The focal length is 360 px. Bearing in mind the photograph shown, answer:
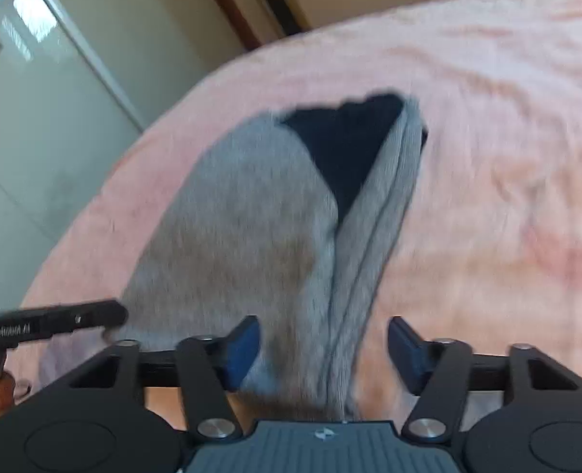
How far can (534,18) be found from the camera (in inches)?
12.80

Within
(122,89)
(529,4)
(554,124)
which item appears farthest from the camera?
(122,89)

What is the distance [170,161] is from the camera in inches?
21.39

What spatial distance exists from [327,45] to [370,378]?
586 mm

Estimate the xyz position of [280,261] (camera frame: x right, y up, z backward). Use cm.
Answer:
(-0.6, -1.5, -21.0)

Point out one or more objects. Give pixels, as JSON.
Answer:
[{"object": "glass wardrobe door", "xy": [15, 86]}]

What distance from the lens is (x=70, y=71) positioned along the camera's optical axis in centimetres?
83.3

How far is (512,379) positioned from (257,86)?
0.62 metres

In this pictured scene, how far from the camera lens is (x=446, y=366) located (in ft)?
0.25

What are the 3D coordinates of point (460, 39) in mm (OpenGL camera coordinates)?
(207, 250, -367)

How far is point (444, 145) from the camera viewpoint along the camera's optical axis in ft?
0.83

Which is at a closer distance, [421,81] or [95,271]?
[421,81]

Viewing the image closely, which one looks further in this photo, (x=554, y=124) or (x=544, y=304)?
(x=554, y=124)

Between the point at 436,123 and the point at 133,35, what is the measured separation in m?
1.20

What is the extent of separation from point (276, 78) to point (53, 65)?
73.4cm

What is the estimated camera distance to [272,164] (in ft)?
0.91

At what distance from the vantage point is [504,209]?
0.19 meters

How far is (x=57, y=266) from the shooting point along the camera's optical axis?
542 mm
